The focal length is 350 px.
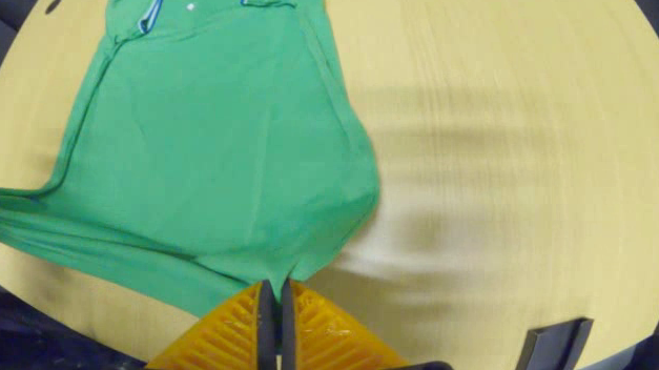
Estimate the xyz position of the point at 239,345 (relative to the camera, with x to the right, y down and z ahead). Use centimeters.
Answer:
(-2.6, 6.1, 9.6)

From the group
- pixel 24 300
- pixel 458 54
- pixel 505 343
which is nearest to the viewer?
pixel 505 343

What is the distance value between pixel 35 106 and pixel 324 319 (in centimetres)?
52.1

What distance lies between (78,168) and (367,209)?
30.0cm

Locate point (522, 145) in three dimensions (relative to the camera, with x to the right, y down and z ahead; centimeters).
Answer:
(14.5, -2.6, 21.9)

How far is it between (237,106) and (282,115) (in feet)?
0.141

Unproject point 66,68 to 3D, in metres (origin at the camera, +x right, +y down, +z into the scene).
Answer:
(-0.377, -0.181, 0.348)

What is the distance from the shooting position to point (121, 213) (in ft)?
0.865

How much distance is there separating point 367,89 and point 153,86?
0.702 feet

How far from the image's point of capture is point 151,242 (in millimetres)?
251

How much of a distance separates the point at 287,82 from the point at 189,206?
0.142 m

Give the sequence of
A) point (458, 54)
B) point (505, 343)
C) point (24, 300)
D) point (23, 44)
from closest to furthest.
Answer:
point (505, 343) → point (458, 54) → point (24, 300) → point (23, 44)

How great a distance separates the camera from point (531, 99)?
0.734 ft

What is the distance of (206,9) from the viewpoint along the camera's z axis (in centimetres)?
30.9

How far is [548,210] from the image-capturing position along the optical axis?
20.6cm

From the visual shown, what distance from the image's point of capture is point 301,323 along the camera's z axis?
0.371ft

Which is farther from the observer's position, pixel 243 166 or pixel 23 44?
pixel 23 44

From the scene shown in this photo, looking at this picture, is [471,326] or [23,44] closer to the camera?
[471,326]

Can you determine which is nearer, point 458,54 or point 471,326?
point 471,326

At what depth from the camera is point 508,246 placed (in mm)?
208

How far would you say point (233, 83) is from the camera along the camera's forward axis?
0.274 metres

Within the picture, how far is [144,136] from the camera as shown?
27.9 cm

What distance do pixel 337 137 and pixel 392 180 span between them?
2.13 inches
